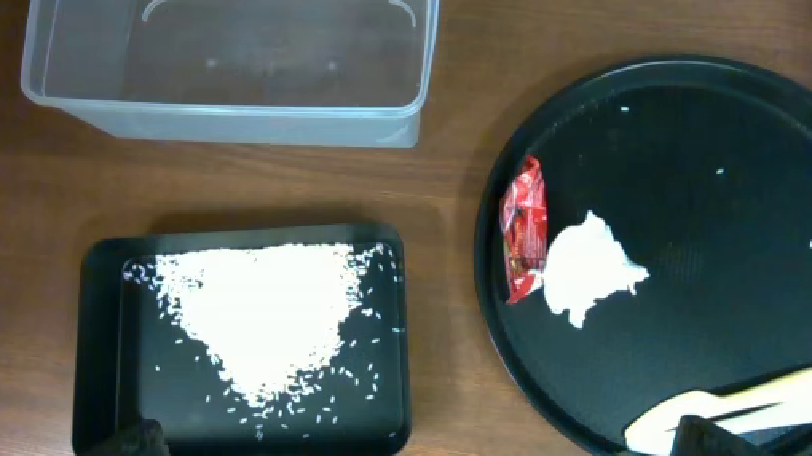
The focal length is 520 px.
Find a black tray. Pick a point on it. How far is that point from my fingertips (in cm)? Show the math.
Where the fingertips would meet: at (419, 445), depth ≈ 9.5 cm
Black tray: at (141, 378), depth ≈ 44.3 cm
Forward = object depth - fingertip depth = 44.3 - 9.5 = 34.8 cm
Right of the fingertips ≈ -24.3 cm
Down from the fingertips ≈ 6.6 cm
Straight-line distance = √(forward² + right² + down²) = √(34.8² + (-24.3)² + 6.6²) = 43.0 cm
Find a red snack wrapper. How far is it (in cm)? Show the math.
Location: (524, 203)
Opposite edges: (523, 169), (523, 297)
Size in the image = 297 - 169 = 128 px
Real size ≈ 10.3 cm
Distance from the camera = focal length × real size / size in the image = 520 × 10.3 / 128 = 41.8 cm
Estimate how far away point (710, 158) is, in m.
0.46
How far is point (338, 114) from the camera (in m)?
0.38
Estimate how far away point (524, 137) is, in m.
0.46
